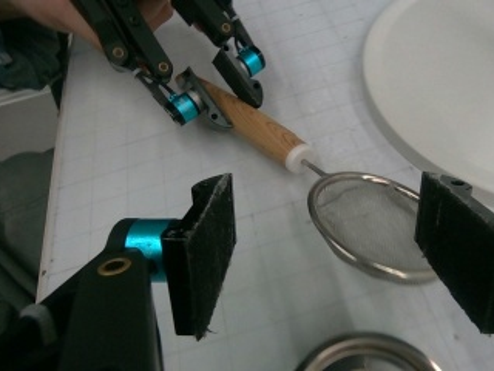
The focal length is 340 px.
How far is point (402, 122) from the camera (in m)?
0.192
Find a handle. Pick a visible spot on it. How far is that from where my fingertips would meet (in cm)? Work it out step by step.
Where the fingertips would meet: at (318, 210), depth: about 11.2 cm
Handle: at (270, 136), depth: about 17.8 cm
Ahead = object depth - fingertip depth = 17.8 - 11.2 = 6.6 cm
Right of the fingertips: about -2.0 cm
Down from the fingertips: about -3.4 cm
Distance = sqrt(ahead^2 + right^2 + down^2) = sqrt(6.6^2 + (-2.0)^2 + (-3.4)^2) = 7.7 cm
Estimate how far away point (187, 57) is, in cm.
26.4
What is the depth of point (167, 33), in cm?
28.3
